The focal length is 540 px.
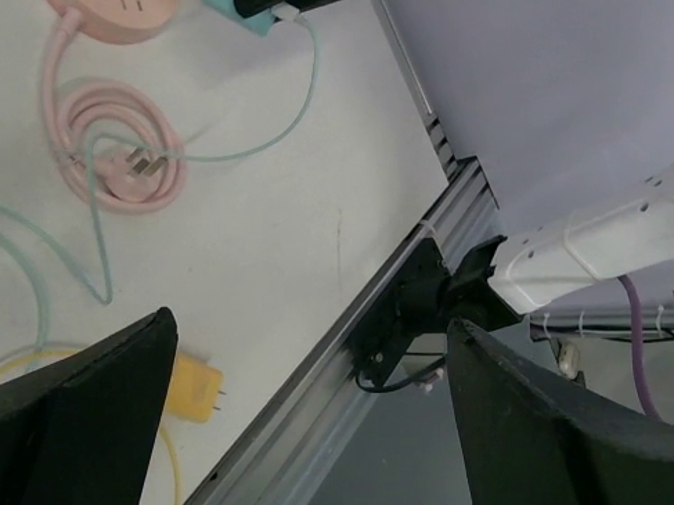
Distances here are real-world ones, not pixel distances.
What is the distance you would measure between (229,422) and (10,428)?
15.36 inches

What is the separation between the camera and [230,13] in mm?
343

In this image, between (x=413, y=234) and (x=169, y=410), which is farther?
(x=413, y=234)

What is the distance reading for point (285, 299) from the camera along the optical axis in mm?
502

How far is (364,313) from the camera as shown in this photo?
0.570 m

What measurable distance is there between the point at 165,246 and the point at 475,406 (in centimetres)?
34.3

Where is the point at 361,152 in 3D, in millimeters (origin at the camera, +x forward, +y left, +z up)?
(607, -28, 111)

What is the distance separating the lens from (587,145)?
27.57 inches

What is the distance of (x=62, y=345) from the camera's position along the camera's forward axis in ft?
1.162

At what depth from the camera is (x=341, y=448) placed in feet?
1.744

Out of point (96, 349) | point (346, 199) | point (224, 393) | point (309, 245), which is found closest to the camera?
point (96, 349)

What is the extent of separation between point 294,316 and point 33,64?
11.33 inches

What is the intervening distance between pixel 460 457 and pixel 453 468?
0.065 feet

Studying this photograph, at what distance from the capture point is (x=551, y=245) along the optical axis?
1.454ft

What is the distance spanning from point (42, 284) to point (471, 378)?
1.045 ft

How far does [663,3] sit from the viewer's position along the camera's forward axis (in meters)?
0.570

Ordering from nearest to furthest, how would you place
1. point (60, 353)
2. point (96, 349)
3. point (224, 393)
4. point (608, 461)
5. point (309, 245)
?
point (608, 461)
point (96, 349)
point (60, 353)
point (224, 393)
point (309, 245)

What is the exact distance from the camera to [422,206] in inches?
27.05

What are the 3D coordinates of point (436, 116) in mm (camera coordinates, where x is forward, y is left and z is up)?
(761, -139, 189)

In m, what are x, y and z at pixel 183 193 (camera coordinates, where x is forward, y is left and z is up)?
(0.434, 0.123, 0.048)

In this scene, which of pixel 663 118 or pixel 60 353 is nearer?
pixel 60 353

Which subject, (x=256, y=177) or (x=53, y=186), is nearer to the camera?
(x=53, y=186)

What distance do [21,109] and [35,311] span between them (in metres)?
0.133
